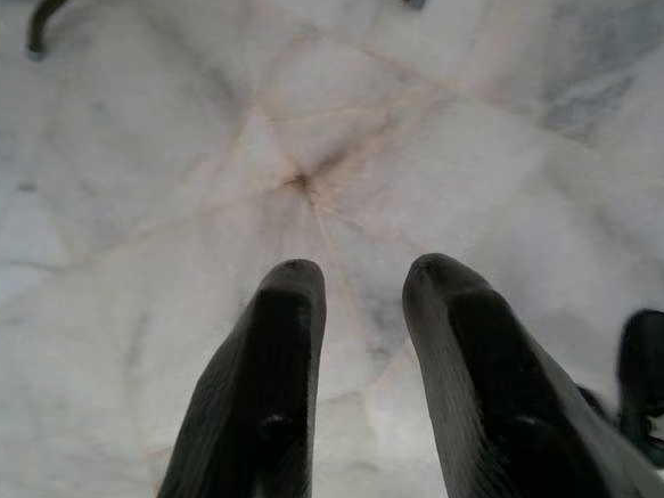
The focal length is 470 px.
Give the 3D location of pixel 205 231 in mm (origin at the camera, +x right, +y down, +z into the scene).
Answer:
(-197, -26, 727)

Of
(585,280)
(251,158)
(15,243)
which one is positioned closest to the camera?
(585,280)

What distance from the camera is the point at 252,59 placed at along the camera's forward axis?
760 millimetres

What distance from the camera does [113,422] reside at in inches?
28.69

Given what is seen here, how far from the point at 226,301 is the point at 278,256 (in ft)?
0.34

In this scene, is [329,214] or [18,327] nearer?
[329,214]

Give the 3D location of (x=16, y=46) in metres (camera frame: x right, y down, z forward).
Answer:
(-0.582, -0.375, 0.855)

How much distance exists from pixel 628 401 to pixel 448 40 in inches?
21.66

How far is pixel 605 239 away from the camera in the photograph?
63.5 cm

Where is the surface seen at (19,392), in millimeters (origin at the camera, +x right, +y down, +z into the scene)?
(-524, 241, 784)

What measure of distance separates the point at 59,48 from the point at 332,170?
577mm

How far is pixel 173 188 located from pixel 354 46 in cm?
36.6

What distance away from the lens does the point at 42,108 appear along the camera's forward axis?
0.84m

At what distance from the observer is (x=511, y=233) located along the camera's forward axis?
2.147ft

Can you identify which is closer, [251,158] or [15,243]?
[251,158]

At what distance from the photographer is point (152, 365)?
72.1cm

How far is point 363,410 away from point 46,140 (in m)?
0.73

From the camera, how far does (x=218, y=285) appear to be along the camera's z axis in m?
0.71

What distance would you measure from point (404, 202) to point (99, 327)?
0.53 meters

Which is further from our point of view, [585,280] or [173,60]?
[173,60]

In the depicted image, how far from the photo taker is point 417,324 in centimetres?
9.2

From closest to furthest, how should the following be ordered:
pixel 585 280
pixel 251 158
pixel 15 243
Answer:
pixel 585 280 → pixel 251 158 → pixel 15 243

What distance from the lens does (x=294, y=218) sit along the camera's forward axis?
2.303 ft
